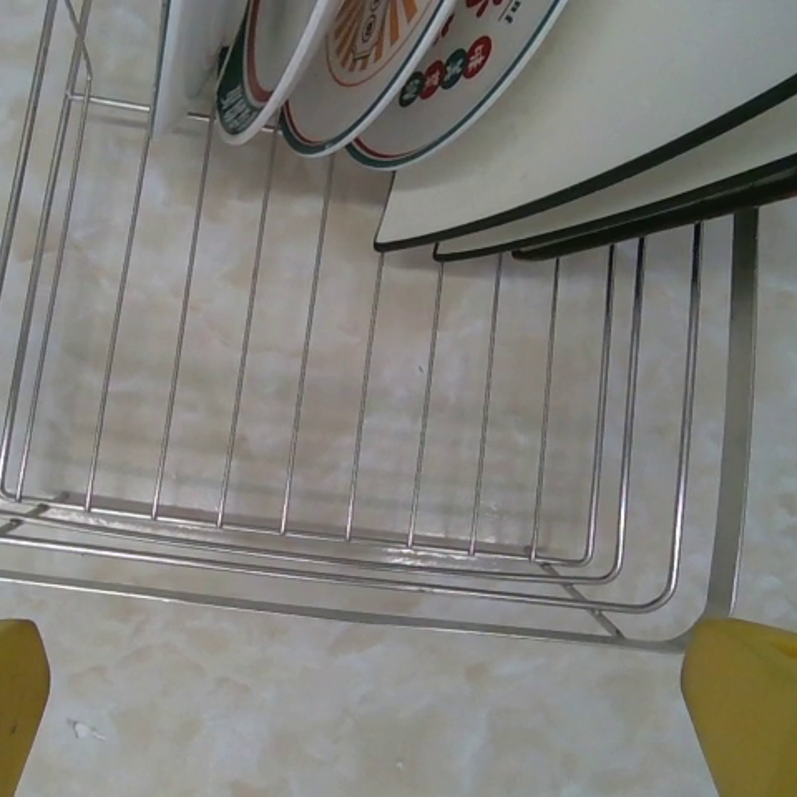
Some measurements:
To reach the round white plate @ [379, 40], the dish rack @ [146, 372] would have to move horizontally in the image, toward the right.
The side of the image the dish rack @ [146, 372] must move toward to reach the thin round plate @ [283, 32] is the right.
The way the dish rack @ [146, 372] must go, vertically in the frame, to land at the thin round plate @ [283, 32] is up.
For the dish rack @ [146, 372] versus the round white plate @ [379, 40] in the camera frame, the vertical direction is down.
